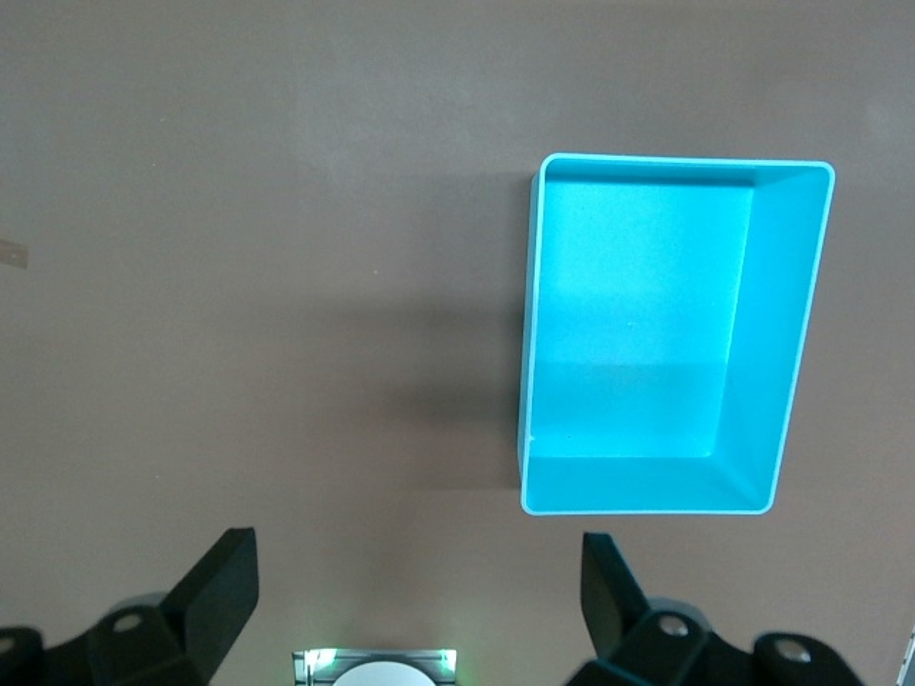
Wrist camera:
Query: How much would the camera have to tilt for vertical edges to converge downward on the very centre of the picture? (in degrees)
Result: 15°.
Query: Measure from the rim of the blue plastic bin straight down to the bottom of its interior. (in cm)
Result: 9.8 centimeters.
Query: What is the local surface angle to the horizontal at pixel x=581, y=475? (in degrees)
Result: 89°.
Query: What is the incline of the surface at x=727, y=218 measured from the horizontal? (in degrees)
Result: 1°.
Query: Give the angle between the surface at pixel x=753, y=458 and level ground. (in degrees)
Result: 86°.
